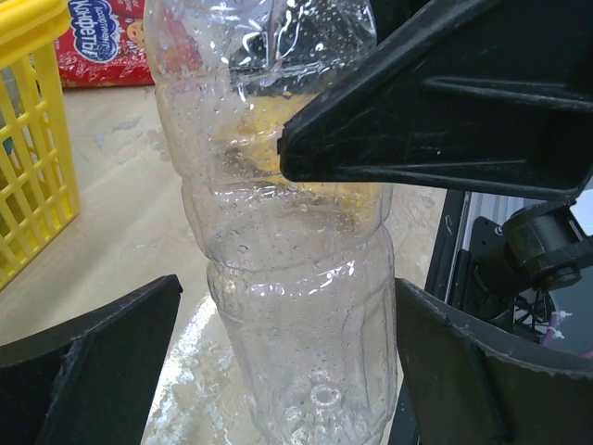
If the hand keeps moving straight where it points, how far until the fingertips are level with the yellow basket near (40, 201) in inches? 5.6
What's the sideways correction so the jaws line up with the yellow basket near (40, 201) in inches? 8.6 left
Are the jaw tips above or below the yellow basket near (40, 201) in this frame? below
